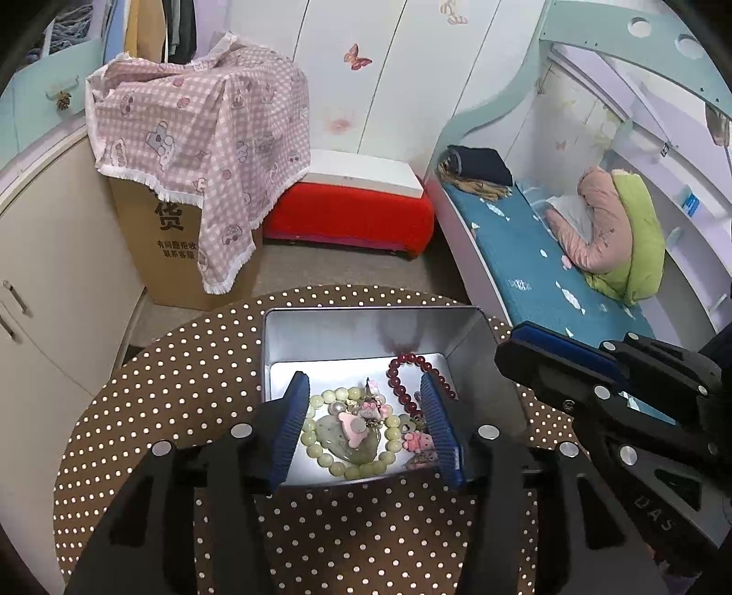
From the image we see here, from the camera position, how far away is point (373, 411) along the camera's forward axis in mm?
185

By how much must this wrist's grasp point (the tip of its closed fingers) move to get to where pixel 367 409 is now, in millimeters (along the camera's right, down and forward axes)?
(1, 35, 55)

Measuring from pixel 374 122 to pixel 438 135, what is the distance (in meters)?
0.34

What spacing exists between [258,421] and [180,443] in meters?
0.13

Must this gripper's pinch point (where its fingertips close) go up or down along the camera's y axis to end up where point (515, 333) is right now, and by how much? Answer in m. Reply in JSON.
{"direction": "up", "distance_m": 0.022}

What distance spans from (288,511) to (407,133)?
1.50 metres

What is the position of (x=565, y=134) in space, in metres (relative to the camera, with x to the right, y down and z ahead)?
(1.172, -1.020, 1.128)

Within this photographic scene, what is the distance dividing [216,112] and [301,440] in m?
0.65

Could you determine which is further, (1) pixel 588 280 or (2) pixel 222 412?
(1) pixel 588 280

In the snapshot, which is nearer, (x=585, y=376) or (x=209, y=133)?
(x=585, y=376)

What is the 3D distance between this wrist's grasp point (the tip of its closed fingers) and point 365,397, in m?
0.07

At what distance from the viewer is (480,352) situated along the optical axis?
0.19 meters

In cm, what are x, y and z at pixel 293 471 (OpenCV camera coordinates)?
(-4.7, 10.5, 15.4)

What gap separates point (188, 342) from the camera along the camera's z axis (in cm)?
19.2

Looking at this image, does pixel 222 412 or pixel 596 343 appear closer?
pixel 222 412

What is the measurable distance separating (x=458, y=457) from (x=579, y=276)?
4.463 ft

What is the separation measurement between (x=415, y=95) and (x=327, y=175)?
609 mm

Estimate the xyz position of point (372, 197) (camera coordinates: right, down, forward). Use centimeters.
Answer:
(2.3, -45.5, 112.6)

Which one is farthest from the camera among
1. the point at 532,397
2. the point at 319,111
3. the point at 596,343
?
the point at 319,111

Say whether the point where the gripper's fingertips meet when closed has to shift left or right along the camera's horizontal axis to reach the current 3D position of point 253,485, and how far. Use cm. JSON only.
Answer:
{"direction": "left", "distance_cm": 3.0}

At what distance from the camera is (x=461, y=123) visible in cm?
115.2

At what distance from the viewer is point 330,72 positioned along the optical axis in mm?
941

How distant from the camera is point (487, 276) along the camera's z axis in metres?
0.88

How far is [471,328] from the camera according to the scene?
0.20 meters

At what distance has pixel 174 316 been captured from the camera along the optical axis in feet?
3.08

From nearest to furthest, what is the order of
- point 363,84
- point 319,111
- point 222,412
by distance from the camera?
point 222,412 < point 363,84 < point 319,111

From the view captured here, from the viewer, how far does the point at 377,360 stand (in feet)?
0.72
